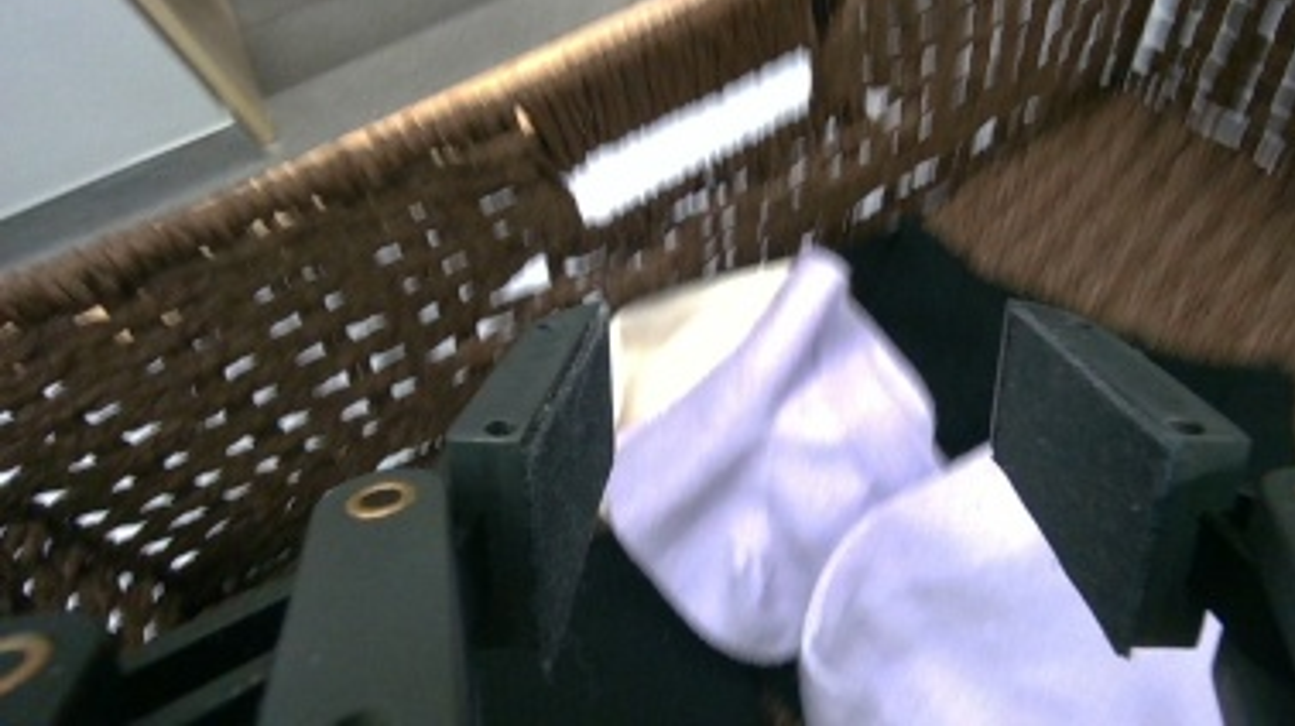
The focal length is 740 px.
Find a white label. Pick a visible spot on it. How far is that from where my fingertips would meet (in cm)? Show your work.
Where the fingertips would meet: at (794, 357), depth ≈ 11.2 cm
White label: at (686, 155), depth ≈ 20.6 cm
Forward = object depth − fingertip depth = 20.6 − 11.2 = 9.4 cm
Right of the fingertips ≈ -2.1 cm
Down from the fingertips ≈ -5.1 cm
Distance = √(forward² + right² + down²) = √(9.4² + (-2.1)² + (-5.1)²) = 10.9 cm
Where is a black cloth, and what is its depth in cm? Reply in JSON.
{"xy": [933, 316], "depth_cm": 19.7}
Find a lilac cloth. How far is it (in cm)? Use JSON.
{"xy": [806, 470], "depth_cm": 17.6}
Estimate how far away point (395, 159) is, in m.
0.161
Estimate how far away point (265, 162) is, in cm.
131.6
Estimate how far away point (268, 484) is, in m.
0.202
